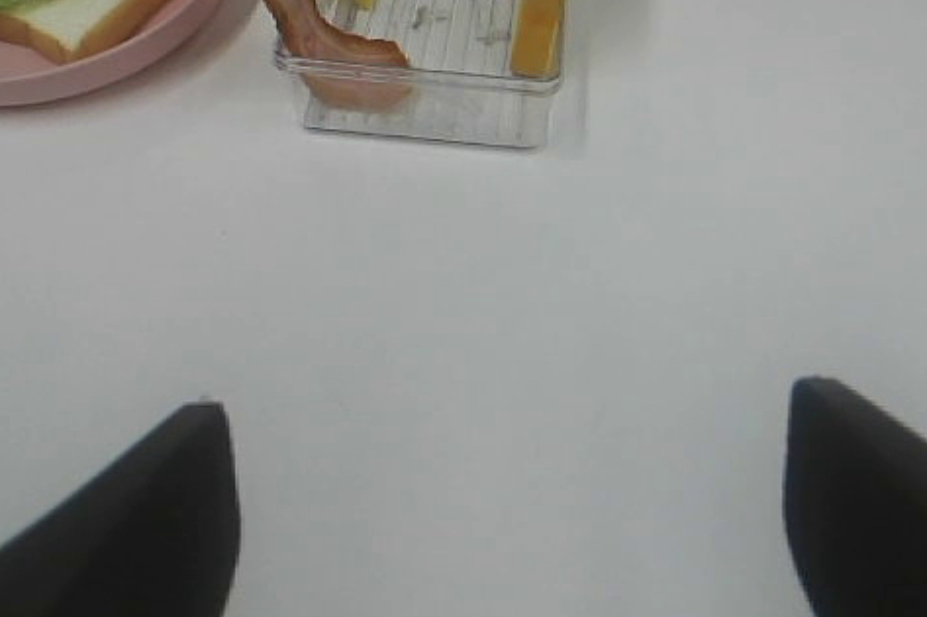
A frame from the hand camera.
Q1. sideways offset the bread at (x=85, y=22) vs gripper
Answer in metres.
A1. left: 0.192

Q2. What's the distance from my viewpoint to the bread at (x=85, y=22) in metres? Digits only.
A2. 0.480

